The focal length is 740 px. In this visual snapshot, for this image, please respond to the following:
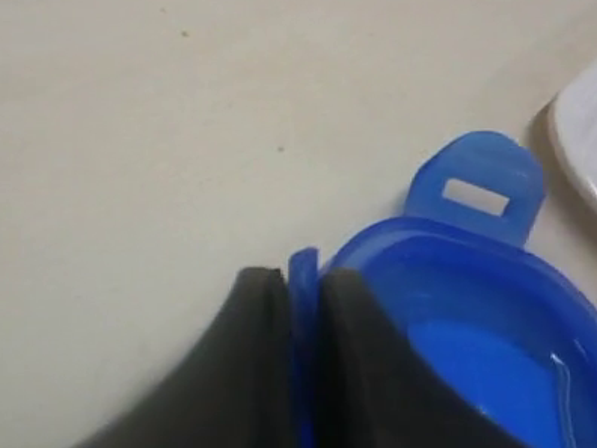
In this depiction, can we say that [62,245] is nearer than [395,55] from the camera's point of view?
Yes

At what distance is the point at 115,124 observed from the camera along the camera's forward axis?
0.157m

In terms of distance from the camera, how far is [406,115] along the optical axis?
0.654 feet

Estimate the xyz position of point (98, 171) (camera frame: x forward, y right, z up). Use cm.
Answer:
(14.9, -4.0, 1.1)

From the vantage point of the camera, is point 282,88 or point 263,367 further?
point 282,88

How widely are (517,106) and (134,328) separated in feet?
0.465

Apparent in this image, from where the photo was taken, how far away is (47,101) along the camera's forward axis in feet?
0.501

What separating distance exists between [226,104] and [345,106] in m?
0.034

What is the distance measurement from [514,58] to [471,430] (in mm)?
187

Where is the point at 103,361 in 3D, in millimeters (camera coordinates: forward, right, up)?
(129, -33, -23)

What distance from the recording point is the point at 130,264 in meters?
0.140

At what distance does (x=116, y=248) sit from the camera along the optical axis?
14.1 centimetres

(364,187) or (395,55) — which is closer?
(364,187)

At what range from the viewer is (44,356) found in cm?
12.5

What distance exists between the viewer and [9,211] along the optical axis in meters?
0.136

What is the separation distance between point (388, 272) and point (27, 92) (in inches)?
3.33

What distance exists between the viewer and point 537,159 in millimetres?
211

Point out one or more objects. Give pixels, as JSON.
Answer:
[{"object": "blue lid", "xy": [478, 346]}]
